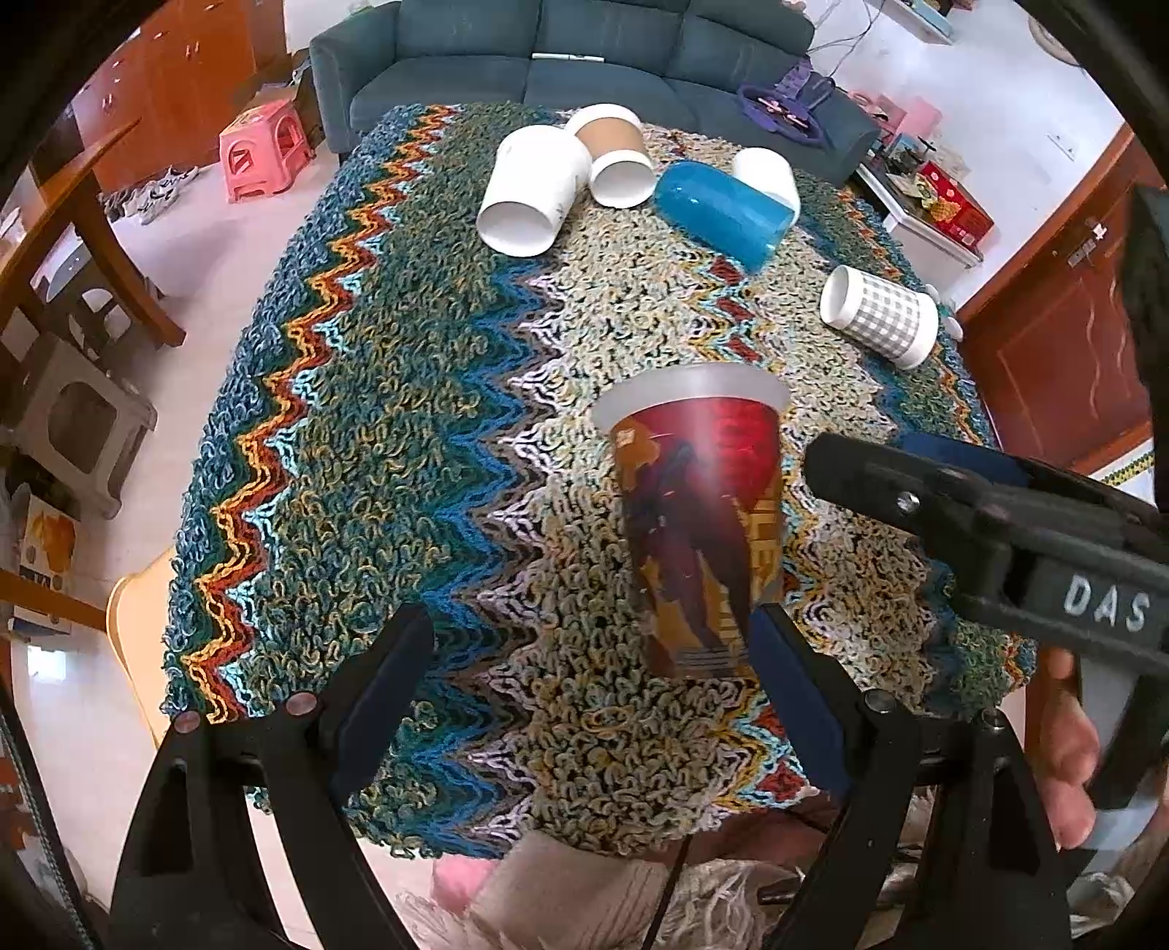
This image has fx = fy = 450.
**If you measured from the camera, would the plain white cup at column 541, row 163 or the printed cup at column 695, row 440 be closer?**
printed cup

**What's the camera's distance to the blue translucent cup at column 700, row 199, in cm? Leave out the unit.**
27.5

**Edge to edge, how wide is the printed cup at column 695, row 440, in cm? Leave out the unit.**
6.1

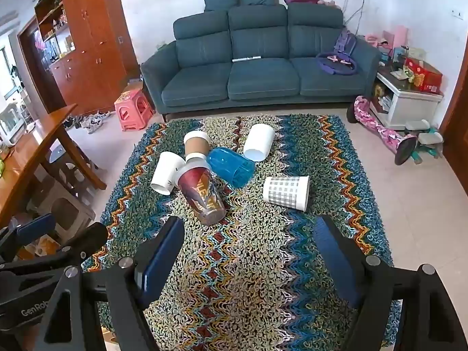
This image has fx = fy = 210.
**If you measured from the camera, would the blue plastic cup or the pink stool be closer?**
blue plastic cup

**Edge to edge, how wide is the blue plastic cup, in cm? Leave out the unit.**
6.4

